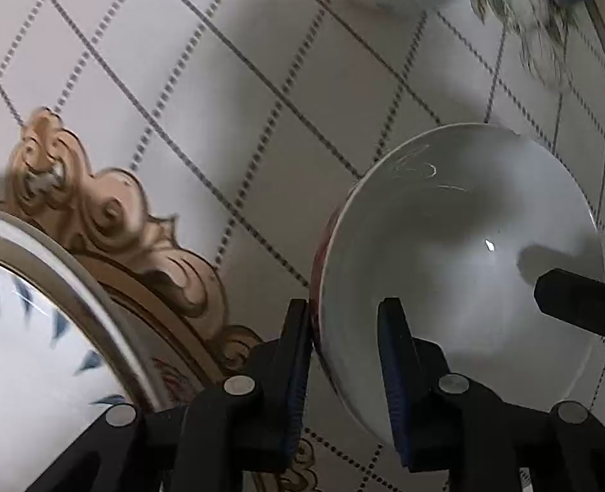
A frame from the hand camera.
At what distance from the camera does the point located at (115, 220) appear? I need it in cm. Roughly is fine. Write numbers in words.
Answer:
eighteen centimetres
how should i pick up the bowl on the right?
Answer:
pinch it gently by the rim, with one finger inside and one outside, and keep it level as you lift.
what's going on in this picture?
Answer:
a gripper's dark fingers are around the rim of a white bowl on a patterned cloth, with a blue-marked dish and an ornate scrolled piece off to the left.
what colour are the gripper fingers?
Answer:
they're black.
